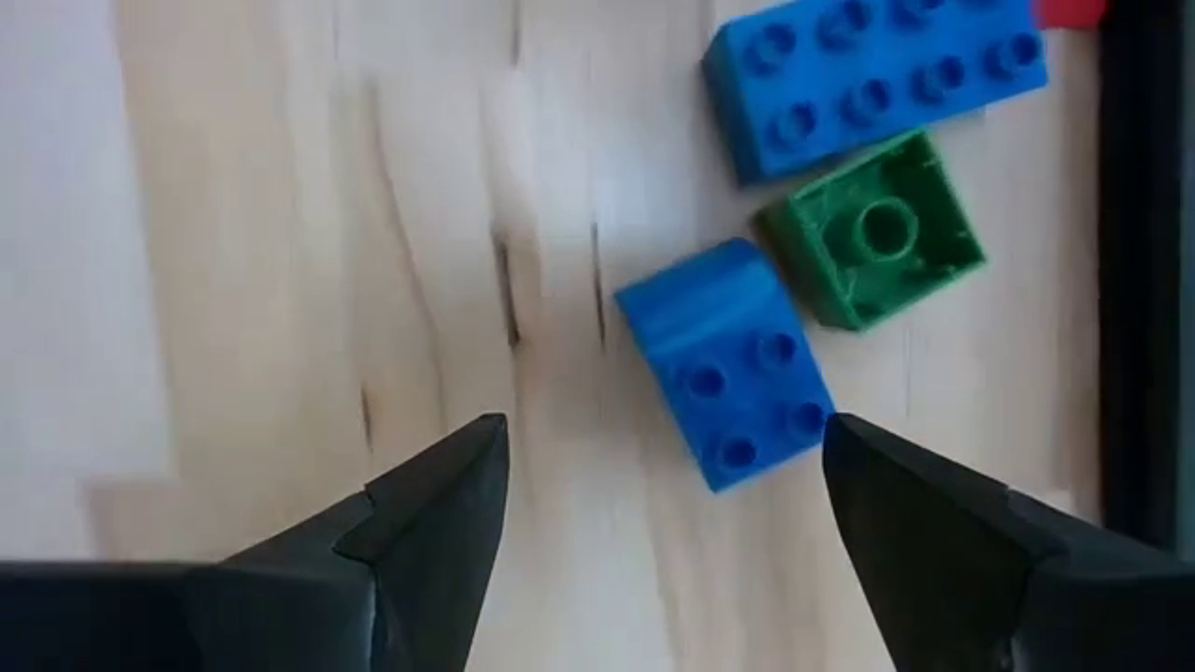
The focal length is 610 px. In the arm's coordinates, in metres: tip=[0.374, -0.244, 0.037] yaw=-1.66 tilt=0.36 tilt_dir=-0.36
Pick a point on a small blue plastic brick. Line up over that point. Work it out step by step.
Small blue plastic brick: pixel (712, 316)
Going straight down, the gripper lands at: (636, 414)
Offset right in the picture ≈ 0.012 m
Offset up in the picture ≈ 0.023 m
Picture right, in the arm's axes = (cos(yaw), sin(yaw)) = (cos(-1.66), sin(-1.66)) = (-0.089, -0.996)
Picture up, in the arm's axes = (-sin(yaw), cos(yaw)) = (0.996, -0.089)
Move = offset right × picture right + offset up × picture up = 0.012 × (-0.089, -0.996) + 0.023 × (0.996, -0.089) = (0.022, -0.014) m
Goal = tip + move = (0.374, -0.244) + (0.022, -0.014) = (0.396, -0.258) m
Length of the move = √(0.022² + (-0.014)²) = 0.026 m
Already lined up (within 0.02 m)? 0.026 ≥ 0.02, so no
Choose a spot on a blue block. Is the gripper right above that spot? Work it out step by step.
Blue block: pixel (835, 73)
Going straight down, the gripper lands at: (636, 414)
Offset right in the picture ≈ 0.037 m
Offset up in the picture ≈ 0.073 m
Picture right, in the arm's axes = (cos(yaw), sin(yaw)) = (cos(-1.66), sin(-1.66)) = (-0.089, -0.996)
Picture up, in the arm's axes = (-sin(yaw), cos(yaw)) = (0.996, -0.089)
Move = offset right × picture right + offset up × picture up = 0.037 × (-0.089, -0.996) + 0.073 × (0.996, -0.089) = (0.069, -0.043) m
Goal = tip + move = (0.374, -0.244) + (0.069, -0.043) = (0.443, -0.287) m
Length of the move = √(0.069² + (-0.043)²) = 0.081 m
Lined up (within 0.02 m)? 0.081 ≥ 0.02, so no
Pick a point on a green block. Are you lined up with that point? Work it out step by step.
Green block: pixel (869, 234)
Going straight down, the gripper lands at: (636, 414)
Offset right in the picture ≈ 0.046 m
Offset up in the picture ≈ 0.040 m
Picture right, in the arm's axes = (cos(yaw), sin(yaw)) = (cos(-1.66), sin(-1.66)) = (-0.089, -0.996)
Picture up, in the arm's axes = (-sin(yaw), cos(yaw)) = (0.996, -0.089)
Move = offset right × picture right + offset up × picture up = 0.046 × (-0.089, -0.996) + 0.040 × (0.996, -0.089) = (0.036, -0.049) m
Goal = tip + move = (0.374, -0.244) + (0.036, -0.049) = (0.410, -0.293) m
Length of the move = √(0.036² + (-0.049)²) = 0.061 m
Lined up (within 0.02 m)? 0.061 ≥ 0.02, so no
